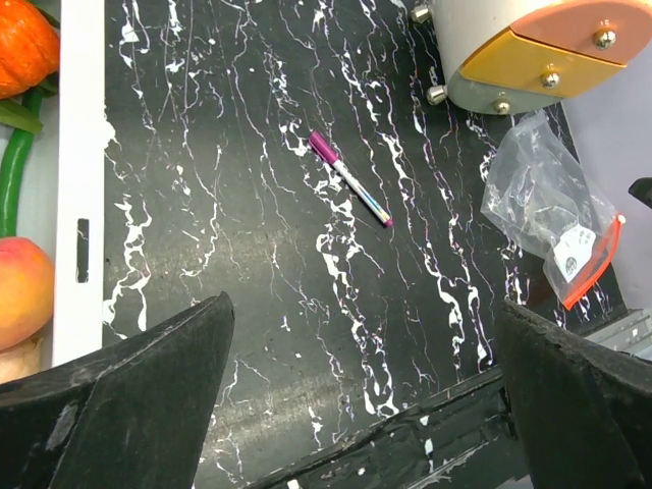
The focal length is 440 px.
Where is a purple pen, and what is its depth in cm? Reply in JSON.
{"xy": [322, 148], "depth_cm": 50.4}
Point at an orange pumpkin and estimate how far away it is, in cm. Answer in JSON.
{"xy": [1, 40], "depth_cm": 29.3}
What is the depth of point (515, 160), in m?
0.67
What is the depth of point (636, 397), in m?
0.07
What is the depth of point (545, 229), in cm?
64.6
